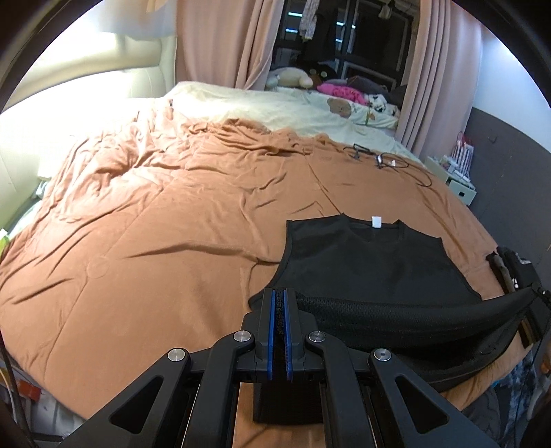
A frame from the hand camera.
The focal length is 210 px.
[request] How far from the camera would you say point 137,275 is?
[A] 39.4 cm
[B] 78.8 cm
[C] 27.9 cm
[D] 55.7 cm
[reply] C
[request] How far from the camera would you say point 190,346 is?
[A] 39.5 cm
[B] 70.9 cm
[C] 22.0 cm
[reply] C
[request] How far from the camera would you say point 228,67 is?
[A] 235.6 cm
[B] 159.0 cm
[C] 107.3 cm
[D] 72.4 cm
[reply] C
[request] How far from the camera would you say point 130,273 is?
[A] 15.6 cm
[B] 27.7 cm
[reply] B
